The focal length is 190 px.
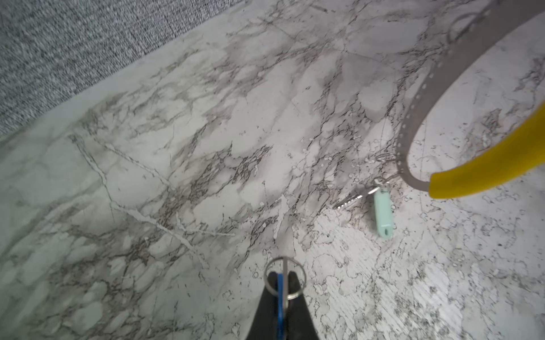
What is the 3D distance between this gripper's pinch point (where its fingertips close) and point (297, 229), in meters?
0.119

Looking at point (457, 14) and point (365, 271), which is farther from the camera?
point (457, 14)

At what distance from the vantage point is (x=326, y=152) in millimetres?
248

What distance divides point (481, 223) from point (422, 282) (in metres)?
0.091

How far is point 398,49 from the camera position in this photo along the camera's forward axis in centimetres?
31.3

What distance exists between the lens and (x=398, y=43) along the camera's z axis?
320 mm

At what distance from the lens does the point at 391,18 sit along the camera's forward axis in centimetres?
34.8

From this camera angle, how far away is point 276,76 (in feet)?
1.021

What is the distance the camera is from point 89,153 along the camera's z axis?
0.278 metres

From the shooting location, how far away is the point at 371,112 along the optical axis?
267mm

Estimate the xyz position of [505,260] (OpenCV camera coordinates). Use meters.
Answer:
(0.218, 0.078, 0.184)

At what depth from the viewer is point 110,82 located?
0.339 metres

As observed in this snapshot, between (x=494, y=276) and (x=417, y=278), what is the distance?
7.0cm

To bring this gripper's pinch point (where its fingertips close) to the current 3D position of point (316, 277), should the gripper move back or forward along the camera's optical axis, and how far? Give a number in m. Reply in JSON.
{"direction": "forward", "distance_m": 0.097}

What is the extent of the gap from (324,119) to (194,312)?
26.1 centimetres

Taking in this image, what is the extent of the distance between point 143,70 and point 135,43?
0.081 metres

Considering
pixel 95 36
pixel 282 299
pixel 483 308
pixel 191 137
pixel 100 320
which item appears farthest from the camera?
pixel 95 36

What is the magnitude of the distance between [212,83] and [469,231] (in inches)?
15.20

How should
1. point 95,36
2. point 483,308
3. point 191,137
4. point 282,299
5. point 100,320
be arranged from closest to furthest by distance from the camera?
1. point 282,299
2. point 483,308
3. point 100,320
4. point 191,137
5. point 95,36

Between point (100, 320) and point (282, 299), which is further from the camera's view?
point (100, 320)

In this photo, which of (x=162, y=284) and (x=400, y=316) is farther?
(x=162, y=284)

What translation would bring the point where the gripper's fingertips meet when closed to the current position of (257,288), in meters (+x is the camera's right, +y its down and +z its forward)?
(-0.023, 0.056, 0.098)

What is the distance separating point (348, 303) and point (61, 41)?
0.551 meters

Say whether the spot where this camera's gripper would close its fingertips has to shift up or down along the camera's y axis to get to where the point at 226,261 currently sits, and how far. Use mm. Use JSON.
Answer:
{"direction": "down", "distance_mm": 36}

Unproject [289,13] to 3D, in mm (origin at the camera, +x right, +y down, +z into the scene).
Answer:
(18, -302, 380)

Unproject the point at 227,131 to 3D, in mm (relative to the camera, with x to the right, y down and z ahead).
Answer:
(-77, -58, 274)

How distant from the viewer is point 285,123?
0.891 feet
